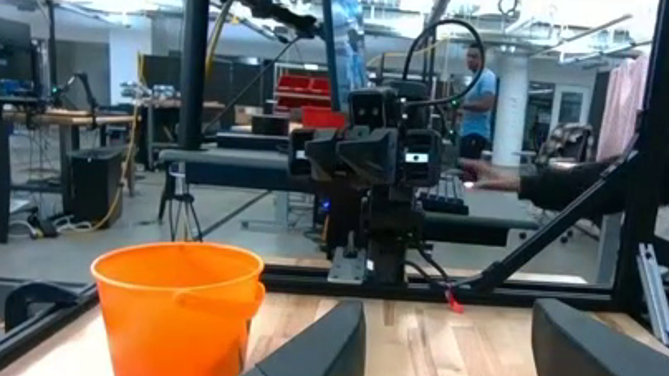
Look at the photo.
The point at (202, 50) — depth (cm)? 115.2 centimetres, roughly.
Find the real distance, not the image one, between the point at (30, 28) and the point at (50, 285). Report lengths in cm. That's roughly 472.9 centimetres.
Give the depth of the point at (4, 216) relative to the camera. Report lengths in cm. Its depth is about 399.7 centimetres.
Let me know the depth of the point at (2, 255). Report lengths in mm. 3552 millimetres from the camera.
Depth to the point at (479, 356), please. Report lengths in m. Close to 0.560 metres.
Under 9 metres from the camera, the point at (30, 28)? Yes.
